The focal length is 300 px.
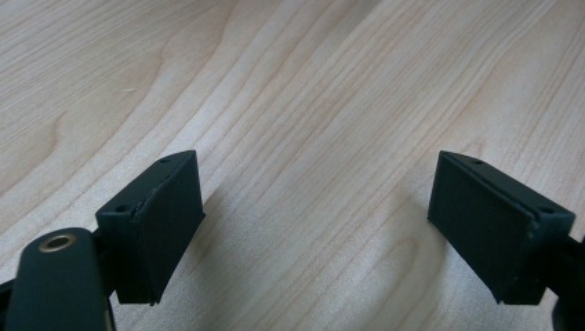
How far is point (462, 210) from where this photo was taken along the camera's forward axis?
0.08 metres

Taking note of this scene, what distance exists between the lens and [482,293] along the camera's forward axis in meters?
0.09

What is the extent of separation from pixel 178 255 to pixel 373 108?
0.299ft

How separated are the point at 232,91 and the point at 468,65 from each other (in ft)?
0.35

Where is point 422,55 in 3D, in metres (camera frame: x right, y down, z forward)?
(0.061, -0.050, 0.137)

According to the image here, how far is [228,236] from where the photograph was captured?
101 millimetres

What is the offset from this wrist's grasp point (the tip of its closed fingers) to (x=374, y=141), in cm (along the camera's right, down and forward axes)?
(2.2, -1.6, 0.4)

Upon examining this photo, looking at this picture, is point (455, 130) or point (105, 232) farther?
point (455, 130)

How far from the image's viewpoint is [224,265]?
9.7cm

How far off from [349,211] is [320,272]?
2.3 centimetres

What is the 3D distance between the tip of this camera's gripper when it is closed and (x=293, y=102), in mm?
36

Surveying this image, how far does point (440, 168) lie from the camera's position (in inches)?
3.38

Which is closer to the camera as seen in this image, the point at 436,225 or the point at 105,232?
the point at 105,232

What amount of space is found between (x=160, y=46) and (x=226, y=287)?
111 millimetres

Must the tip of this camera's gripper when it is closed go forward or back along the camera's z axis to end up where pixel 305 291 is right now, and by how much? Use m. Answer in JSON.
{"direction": "back", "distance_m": 0.019}

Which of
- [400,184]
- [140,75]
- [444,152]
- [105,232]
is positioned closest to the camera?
[105,232]

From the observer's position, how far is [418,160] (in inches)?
4.46

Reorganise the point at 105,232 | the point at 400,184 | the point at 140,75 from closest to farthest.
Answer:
the point at 105,232, the point at 400,184, the point at 140,75

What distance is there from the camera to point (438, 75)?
0.432 feet

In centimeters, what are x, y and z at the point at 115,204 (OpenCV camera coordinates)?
(-3.7, 0.8, 6.3)

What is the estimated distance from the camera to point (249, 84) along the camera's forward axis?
128 millimetres

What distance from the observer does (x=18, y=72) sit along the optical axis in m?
0.13

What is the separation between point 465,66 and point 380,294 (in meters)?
0.11

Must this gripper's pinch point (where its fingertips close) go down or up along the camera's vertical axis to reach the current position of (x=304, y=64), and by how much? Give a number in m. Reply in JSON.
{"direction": "up", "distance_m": 0.052}

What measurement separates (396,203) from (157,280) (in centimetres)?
7.9

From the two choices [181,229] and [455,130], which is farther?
[455,130]

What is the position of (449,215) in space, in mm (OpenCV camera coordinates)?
(45, 14, 84)
